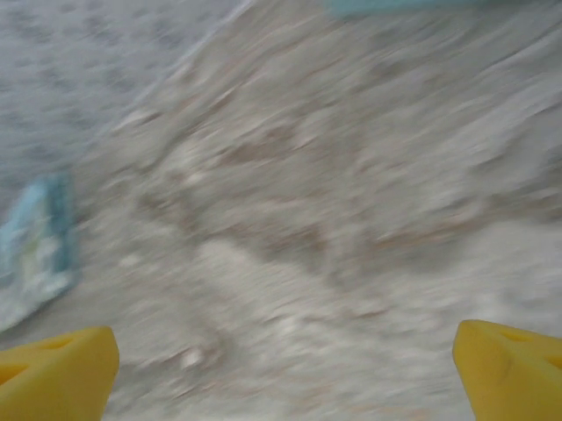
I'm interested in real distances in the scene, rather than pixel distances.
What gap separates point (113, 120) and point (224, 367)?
46.9cm

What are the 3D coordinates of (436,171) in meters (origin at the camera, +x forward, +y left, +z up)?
(0.288, -0.131, 0.033)

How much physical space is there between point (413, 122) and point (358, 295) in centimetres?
16.3

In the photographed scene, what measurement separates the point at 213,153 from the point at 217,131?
0.032 m

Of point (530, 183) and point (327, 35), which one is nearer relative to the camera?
point (530, 183)

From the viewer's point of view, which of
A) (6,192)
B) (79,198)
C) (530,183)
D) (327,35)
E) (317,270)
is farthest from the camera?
(6,192)

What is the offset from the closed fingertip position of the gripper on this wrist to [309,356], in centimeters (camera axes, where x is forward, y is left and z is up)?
(21.7, -2.4, -9.7)

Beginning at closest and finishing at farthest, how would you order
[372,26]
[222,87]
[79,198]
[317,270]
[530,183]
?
1. [530,183]
2. [317,270]
3. [372,26]
4. [222,87]
5. [79,198]

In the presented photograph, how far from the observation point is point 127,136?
0.562m

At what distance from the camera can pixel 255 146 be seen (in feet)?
1.328

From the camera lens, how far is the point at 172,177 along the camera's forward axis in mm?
474

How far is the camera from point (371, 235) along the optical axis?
30.5cm

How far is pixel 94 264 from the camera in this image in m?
0.528

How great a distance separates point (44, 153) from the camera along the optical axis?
2.102 ft

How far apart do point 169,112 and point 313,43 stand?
9.59 inches

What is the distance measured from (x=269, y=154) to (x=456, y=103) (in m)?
0.194

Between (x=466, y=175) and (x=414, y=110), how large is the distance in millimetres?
78

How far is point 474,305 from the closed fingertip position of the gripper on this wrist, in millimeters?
215

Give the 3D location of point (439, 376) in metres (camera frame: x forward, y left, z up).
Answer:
(0.253, -0.117, -0.124)

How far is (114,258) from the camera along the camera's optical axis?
0.504 meters

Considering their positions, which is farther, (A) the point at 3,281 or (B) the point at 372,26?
(A) the point at 3,281

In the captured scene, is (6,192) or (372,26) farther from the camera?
(6,192)

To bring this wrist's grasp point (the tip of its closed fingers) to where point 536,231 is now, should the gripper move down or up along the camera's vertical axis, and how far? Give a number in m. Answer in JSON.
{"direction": "up", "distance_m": 0.021}

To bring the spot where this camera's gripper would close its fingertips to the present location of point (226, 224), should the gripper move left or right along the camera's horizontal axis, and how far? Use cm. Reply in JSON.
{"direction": "left", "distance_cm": 6.5}

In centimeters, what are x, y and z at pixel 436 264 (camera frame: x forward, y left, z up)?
(27.2, -12.3, -4.3)

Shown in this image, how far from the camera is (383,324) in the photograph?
283 mm

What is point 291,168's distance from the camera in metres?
0.370
